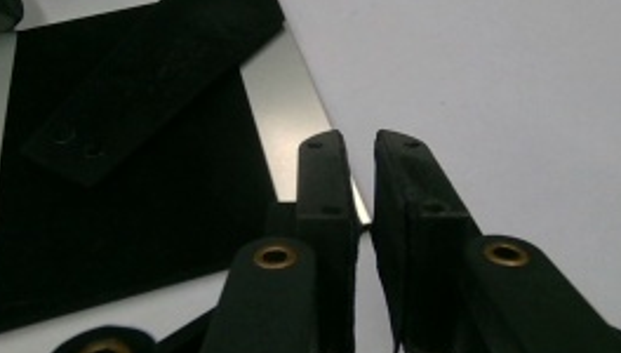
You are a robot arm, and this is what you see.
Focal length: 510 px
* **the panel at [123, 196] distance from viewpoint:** 19 centimetres.
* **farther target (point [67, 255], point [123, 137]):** Point [123, 137].
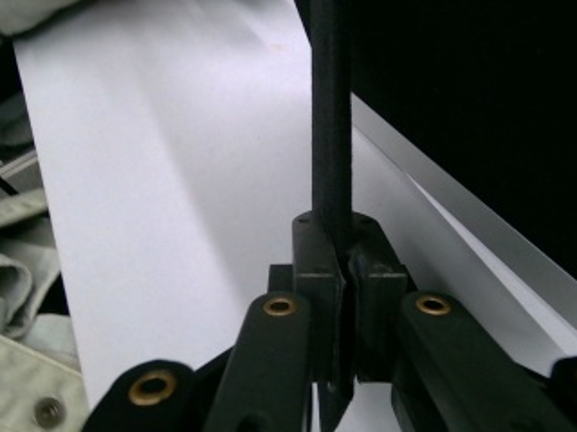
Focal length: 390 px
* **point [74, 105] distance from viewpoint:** 27 centimetres.
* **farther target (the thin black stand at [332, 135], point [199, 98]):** Point [199, 98].
